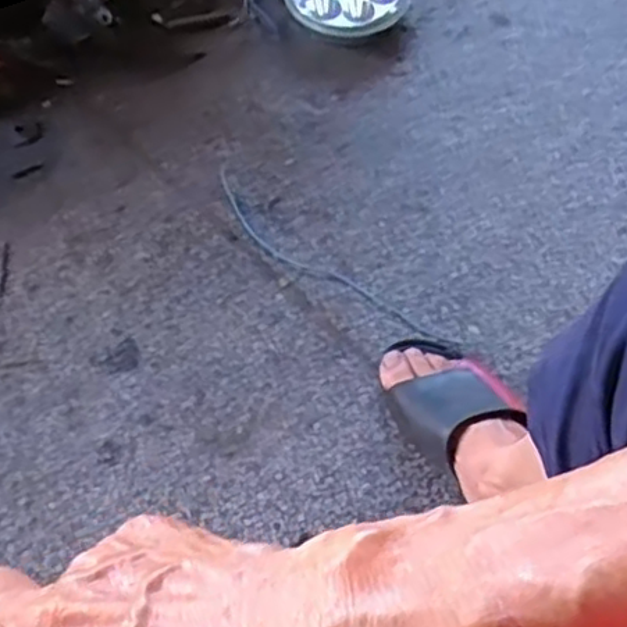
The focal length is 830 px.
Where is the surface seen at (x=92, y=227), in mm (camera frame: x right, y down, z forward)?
(-209, -81, 798)

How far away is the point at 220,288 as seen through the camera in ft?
2.503

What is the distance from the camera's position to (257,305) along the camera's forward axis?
0.754 meters

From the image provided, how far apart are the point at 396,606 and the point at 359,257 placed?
23.61 inches

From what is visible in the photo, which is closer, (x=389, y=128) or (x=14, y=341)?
(x=14, y=341)

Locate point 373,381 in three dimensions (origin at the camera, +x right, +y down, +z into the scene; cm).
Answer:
(5.2, 5.9, 71.7)

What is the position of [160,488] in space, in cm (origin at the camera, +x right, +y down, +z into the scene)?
(-12.7, 14.5, 68.3)

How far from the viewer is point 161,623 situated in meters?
0.207

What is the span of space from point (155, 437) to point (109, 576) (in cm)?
48.2

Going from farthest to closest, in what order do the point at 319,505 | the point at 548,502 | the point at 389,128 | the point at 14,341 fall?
the point at 389,128
the point at 14,341
the point at 319,505
the point at 548,502

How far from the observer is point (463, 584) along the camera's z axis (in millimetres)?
190

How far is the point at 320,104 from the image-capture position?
2.798 ft

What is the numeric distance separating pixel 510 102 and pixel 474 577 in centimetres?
73.7

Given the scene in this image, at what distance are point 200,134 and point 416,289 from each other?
272 millimetres

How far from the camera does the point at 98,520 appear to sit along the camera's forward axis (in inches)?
26.53

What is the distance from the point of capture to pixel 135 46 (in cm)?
89.4

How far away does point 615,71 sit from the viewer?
0.865 m

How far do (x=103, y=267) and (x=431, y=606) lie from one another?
0.639m

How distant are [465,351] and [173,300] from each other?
0.266m

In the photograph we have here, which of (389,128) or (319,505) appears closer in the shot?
(319,505)

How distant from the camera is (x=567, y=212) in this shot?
0.795 m

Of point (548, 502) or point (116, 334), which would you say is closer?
point (548, 502)

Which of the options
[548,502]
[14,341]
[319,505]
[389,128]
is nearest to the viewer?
[548,502]
